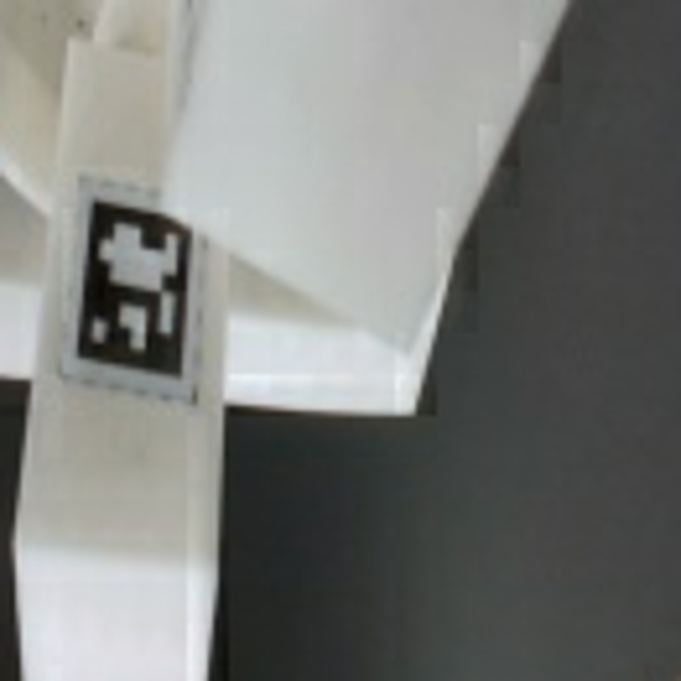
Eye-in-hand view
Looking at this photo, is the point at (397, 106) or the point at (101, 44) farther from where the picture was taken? point at (101, 44)
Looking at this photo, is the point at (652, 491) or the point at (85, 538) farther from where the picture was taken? point at (652, 491)
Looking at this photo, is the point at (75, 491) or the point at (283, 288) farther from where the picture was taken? point at (283, 288)
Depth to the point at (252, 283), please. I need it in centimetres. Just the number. 21.4
